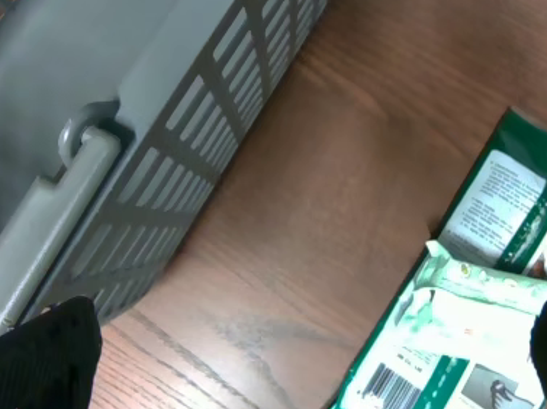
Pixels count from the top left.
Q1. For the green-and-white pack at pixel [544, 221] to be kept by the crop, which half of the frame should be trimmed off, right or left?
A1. left

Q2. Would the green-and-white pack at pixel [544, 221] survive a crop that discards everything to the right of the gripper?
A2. no

